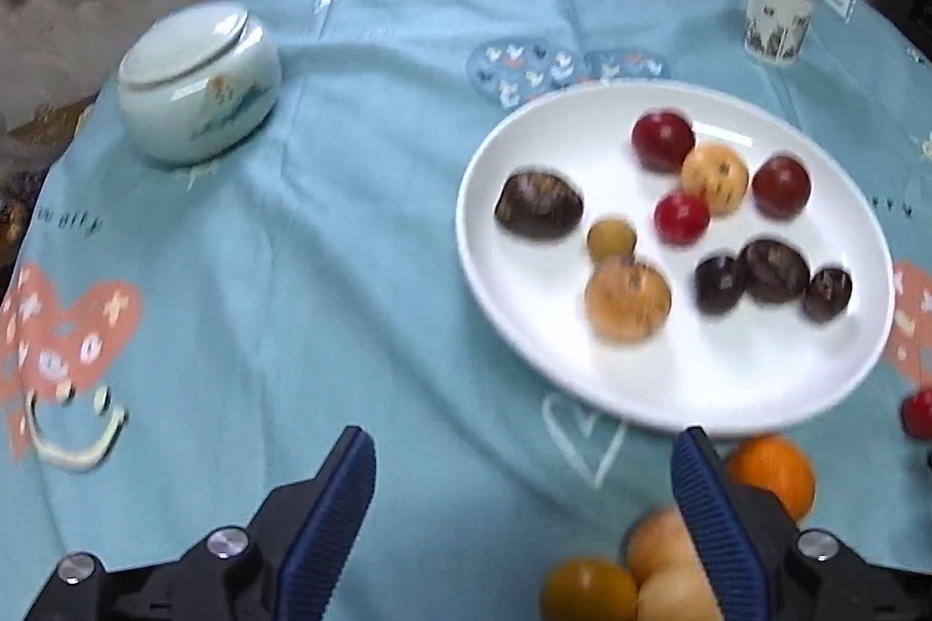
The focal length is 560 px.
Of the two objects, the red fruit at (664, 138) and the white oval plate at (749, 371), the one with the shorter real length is the red fruit.
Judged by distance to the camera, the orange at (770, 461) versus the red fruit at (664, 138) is closer.
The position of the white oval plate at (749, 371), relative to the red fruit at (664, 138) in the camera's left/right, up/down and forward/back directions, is 2.9 cm right, 13.5 cm down and 6.0 cm back.
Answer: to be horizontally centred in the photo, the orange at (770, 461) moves left.
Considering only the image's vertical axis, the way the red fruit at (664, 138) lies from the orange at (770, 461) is up.
